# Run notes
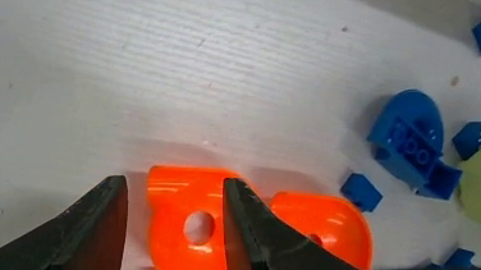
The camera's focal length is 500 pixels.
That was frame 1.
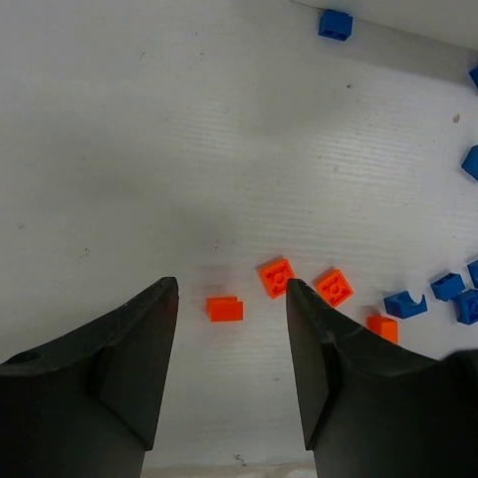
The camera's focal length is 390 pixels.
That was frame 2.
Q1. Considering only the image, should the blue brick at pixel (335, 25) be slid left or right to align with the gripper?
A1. left

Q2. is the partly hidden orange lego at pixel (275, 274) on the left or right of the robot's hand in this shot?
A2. right

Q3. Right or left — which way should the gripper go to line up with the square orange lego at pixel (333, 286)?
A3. right

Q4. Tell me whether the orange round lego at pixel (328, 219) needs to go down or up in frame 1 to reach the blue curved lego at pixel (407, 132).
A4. up

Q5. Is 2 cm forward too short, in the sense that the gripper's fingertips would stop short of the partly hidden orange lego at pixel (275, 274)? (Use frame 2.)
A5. yes

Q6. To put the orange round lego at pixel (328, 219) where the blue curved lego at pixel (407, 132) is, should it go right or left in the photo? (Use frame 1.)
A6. right

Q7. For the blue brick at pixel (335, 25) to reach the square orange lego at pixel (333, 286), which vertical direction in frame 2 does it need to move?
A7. down

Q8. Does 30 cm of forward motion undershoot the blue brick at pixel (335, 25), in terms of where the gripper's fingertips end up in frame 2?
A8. no

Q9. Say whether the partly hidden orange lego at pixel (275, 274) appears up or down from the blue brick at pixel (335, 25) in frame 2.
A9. down

